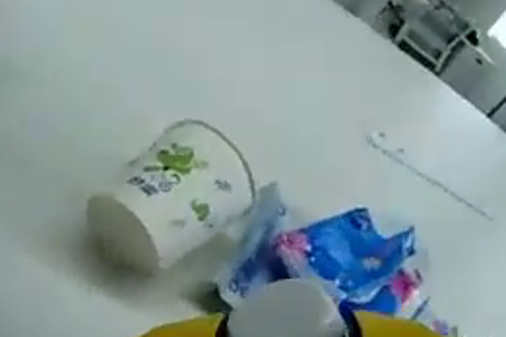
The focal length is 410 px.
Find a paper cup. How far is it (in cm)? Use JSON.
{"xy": [165, 196], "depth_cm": 19.3}
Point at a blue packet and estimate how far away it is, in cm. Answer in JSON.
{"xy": [340, 258], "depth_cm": 27.9}
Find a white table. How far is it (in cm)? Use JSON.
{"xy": [6, 316], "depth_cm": 14.7}
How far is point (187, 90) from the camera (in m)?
0.370
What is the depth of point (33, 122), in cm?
23.7
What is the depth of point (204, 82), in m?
0.395
